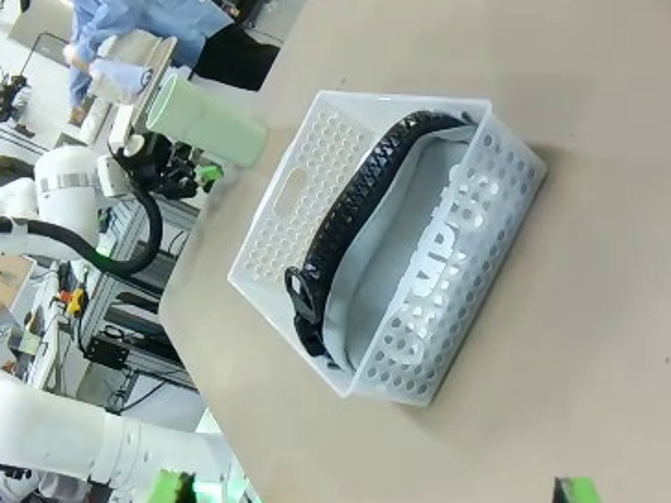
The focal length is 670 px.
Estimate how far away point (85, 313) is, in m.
2.115
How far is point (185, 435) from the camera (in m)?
0.988
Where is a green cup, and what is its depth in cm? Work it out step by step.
Pixel: (193, 117)
Endpoints: (199, 146), (219, 98)
Size in pixels = √((219 - 199)² + (146 - 98)²) = 52 px
True size ≈ 7.3 cm
Depth = focal length · true size / size in pixels = 670 · 7.3 / 52 = 94.1 cm
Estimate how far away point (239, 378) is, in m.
0.737
